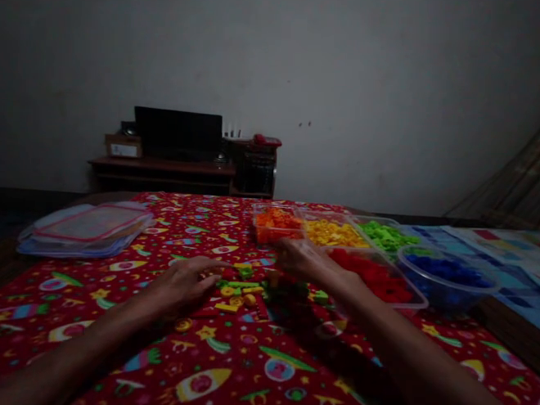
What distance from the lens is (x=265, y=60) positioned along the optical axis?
1.77 m

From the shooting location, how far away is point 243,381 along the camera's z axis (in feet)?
0.80

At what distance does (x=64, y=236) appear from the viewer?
0.44 meters

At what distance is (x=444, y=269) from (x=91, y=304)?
53.8 cm

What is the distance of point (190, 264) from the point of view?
317mm

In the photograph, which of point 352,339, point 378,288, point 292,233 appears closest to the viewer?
point 352,339

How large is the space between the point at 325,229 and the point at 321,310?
0.25 metres

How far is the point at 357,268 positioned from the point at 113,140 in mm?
1638

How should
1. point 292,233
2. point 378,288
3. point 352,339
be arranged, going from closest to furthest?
point 352,339
point 378,288
point 292,233

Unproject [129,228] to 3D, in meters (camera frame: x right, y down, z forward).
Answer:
(-0.272, 0.067, 0.490)

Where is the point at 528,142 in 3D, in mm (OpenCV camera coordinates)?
(1953, -587, 2034)

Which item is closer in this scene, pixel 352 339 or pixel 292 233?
pixel 352 339

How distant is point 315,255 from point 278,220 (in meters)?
0.23

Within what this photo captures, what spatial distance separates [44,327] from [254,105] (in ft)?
6.06

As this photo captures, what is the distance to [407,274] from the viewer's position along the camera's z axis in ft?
1.32

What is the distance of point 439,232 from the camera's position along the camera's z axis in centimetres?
147.3

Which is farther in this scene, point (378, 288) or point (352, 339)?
point (378, 288)

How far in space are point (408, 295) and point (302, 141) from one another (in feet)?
5.88

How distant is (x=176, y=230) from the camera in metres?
0.58

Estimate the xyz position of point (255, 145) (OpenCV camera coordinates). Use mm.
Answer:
(-93, -473, 1698)

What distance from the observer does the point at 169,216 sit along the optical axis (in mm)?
648

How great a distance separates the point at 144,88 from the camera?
1650 mm
